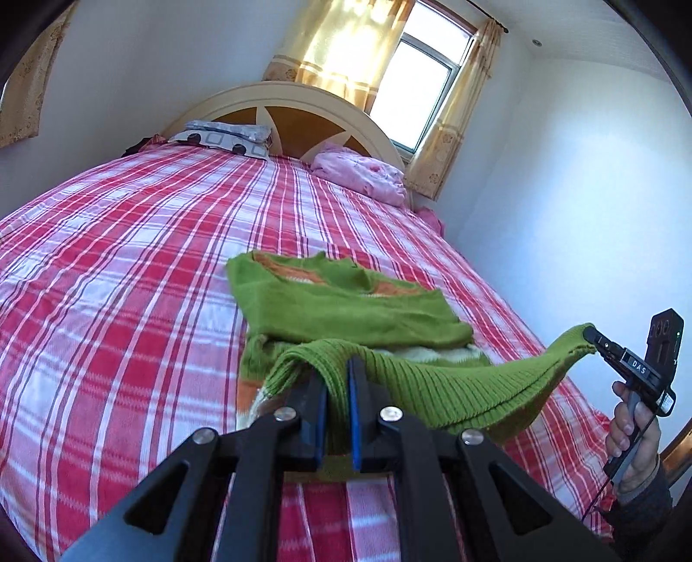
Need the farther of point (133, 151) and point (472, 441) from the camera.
Point (133, 151)
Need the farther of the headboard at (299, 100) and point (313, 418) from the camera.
The headboard at (299, 100)
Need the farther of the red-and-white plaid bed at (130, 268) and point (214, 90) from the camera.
Point (214, 90)
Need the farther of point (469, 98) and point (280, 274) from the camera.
Point (469, 98)
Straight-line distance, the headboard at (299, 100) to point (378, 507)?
Approximately 188.5 centimeters
